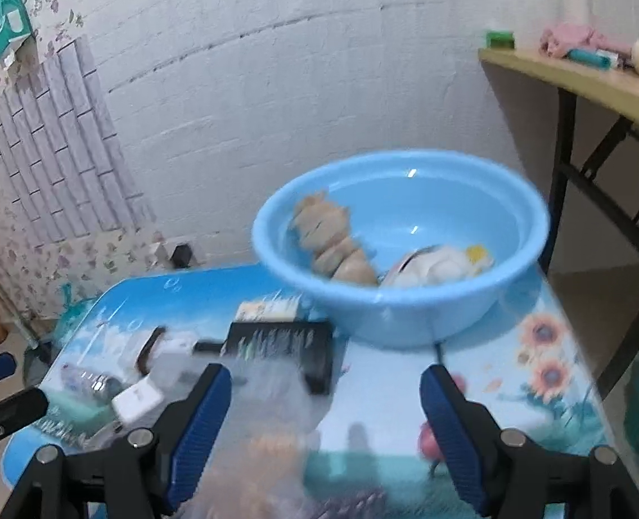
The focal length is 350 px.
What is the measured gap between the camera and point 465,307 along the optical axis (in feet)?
0.757

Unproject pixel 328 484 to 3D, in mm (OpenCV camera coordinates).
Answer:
(6, 147, 191)

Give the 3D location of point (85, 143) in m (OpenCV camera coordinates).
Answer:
(-0.663, -0.339, 0.775)

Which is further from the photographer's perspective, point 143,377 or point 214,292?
point 214,292

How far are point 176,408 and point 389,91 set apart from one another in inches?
29.03

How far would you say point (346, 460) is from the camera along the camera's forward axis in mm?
205

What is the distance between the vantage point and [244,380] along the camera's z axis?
0.207 m

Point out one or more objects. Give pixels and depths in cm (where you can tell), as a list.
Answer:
- brown plush toy [329, 241]: 28.7 cm
- white plush toy [433, 263]
- wooden side table [638, 95]
- blue basin [402, 247]

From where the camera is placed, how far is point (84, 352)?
0.354 metres

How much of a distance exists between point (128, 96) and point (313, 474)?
88.4cm

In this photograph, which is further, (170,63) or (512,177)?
(170,63)

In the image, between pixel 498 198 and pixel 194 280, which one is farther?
pixel 194 280

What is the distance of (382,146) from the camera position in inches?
29.49

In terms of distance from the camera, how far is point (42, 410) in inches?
5.32

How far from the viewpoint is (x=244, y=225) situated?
35.76 inches

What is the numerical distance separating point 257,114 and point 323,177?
1.459ft

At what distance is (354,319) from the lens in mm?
251

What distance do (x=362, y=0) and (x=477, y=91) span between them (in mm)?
315
